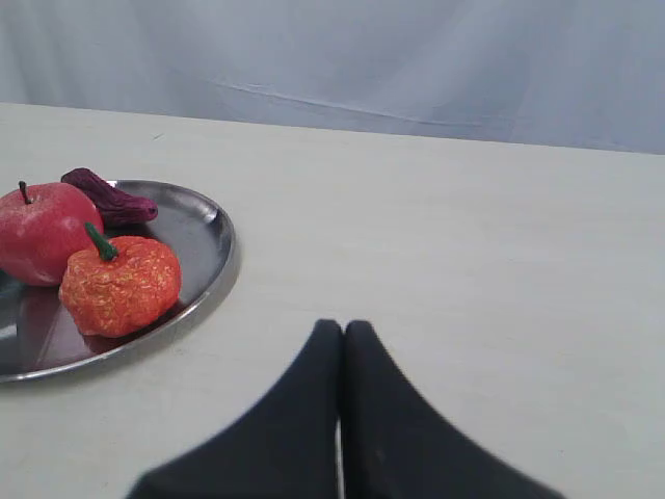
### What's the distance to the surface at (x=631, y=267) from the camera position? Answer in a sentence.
The surface at (x=631, y=267) has a depth from the camera of 16.9 inches.

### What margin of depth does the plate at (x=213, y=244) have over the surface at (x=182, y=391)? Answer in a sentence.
Relative to the surface at (x=182, y=391), the plate at (x=213, y=244) is further back by 4.7 inches.

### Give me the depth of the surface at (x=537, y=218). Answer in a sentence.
The distance between the lens and the surface at (x=537, y=218) is 19.6 inches.

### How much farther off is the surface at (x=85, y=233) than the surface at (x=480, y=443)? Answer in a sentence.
Taking the surface at (x=480, y=443) as the reference, the surface at (x=85, y=233) is farther away by 3.6 inches.

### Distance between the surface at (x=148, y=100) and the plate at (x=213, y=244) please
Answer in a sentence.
The actual distance between the surface at (x=148, y=100) and the plate at (x=213, y=244) is close to 22.7 inches.

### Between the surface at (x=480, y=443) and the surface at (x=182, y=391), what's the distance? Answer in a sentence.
The estimated distance from the surface at (x=182, y=391) to the surface at (x=480, y=443) is 7.2 inches.

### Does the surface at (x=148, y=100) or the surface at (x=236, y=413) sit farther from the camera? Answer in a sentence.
As for the surface at (x=148, y=100) and the surface at (x=236, y=413), the farther away is the surface at (x=148, y=100).

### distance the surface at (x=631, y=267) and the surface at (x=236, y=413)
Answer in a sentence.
The estimated distance from the surface at (x=236, y=413) to the surface at (x=631, y=267) is 13.3 inches.

